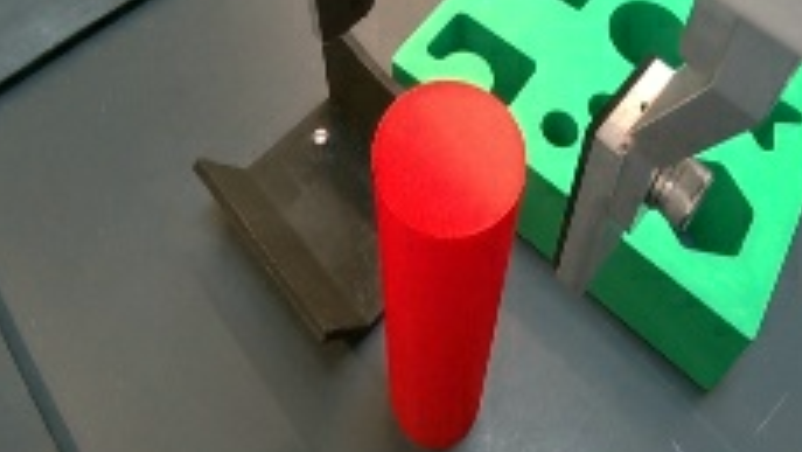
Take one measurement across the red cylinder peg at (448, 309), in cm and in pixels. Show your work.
Physical size ≈ 15.0 cm
Endpoints: (448, 82), (448, 446)
Size in the image = 446 - 82 = 364 px
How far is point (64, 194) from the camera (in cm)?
35.1
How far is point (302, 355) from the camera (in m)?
0.306
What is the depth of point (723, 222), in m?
0.315
